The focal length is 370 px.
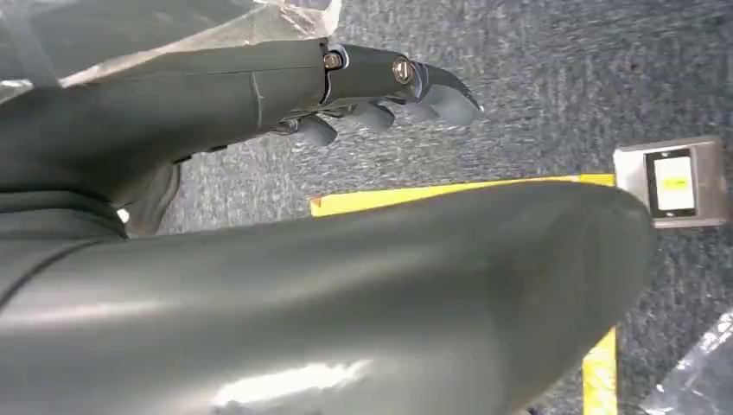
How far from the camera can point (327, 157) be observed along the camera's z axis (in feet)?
2.487

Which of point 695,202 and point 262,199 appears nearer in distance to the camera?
point 695,202

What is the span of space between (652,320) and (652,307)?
1.9 centimetres

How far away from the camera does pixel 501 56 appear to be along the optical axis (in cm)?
59.0

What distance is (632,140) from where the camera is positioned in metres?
0.520

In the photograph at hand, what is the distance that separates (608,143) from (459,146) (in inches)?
8.58

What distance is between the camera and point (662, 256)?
51.2cm

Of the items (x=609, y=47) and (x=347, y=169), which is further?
(x=347, y=169)

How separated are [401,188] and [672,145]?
15.88 inches

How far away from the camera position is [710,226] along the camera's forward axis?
48.5cm

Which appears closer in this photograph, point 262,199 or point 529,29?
point 529,29

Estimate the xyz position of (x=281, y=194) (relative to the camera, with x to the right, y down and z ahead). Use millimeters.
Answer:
(-208, -43, 823)

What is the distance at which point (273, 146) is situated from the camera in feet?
2.697

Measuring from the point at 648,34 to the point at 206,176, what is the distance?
91.7cm

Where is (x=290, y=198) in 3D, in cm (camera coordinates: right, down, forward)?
(-18.4, -3.5, 81.2)

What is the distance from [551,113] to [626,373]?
402 millimetres

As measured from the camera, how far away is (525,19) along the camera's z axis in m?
0.569

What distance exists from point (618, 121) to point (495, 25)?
0.238 m

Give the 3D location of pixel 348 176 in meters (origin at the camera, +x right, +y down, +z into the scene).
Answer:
(-0.053, -0.074, 0.739)

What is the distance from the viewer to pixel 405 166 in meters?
0.681

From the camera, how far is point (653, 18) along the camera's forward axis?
0.499 metres
